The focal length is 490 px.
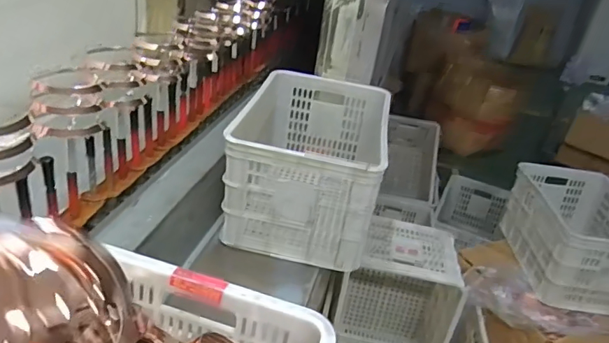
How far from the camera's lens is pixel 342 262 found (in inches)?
43.69

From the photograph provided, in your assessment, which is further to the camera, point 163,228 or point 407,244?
point 407,244

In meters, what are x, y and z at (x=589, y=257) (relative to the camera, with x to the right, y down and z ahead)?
(0.882, 0.266, 1.510)

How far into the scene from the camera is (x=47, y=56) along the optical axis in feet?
3.971

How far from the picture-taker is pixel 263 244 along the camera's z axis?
1.152 metres

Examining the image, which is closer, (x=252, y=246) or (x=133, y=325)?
(x=133, y=325)

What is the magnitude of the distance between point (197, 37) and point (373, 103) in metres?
0.544

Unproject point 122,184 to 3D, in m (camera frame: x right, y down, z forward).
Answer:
(-0.371, 0.027, 0.996)

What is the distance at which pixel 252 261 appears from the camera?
3.719 ft

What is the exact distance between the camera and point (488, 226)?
2.451 metres

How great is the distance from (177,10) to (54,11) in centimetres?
46.5

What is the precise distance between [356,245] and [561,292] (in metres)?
0.873

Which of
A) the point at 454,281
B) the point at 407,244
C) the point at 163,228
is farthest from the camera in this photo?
the point at 407,244

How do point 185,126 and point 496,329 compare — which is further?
point 496,329

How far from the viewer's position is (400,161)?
254.1 centimetres

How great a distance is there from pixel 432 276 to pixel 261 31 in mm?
957

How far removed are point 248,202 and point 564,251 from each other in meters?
1.042

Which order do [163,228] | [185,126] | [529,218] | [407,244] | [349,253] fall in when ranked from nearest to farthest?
[163,228]
[349,253]
[185,126]
[407,244]
[529,218]

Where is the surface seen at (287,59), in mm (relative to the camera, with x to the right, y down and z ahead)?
(-79, -528, 2302)

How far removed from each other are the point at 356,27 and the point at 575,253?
966 mm

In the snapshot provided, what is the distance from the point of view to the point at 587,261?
152.1cm

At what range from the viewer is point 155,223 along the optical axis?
908mm

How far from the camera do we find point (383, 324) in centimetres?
185.1
